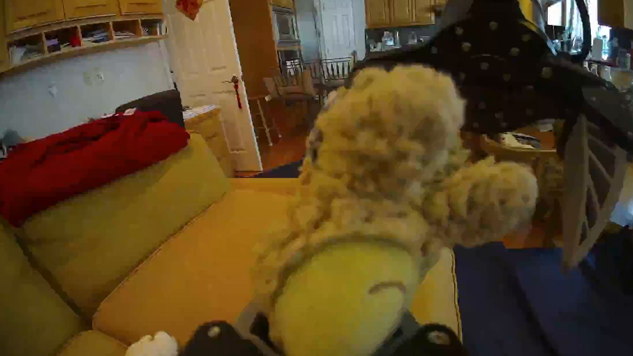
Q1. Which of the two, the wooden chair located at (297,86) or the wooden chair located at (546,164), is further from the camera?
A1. The wooden chair located at (297,86).

